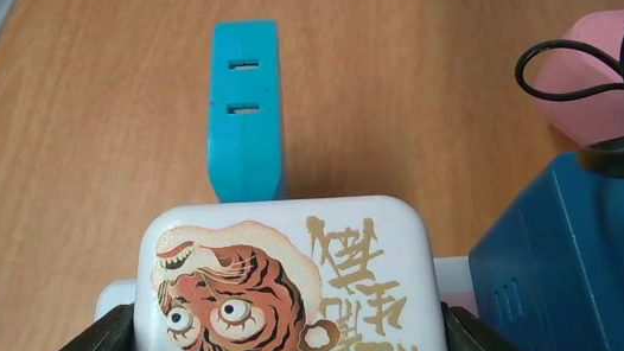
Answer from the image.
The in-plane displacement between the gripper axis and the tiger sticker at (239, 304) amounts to 0.9 centimetres to the left and 1.5 centimetres up.
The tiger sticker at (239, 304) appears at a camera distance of 8.2 centimetres.
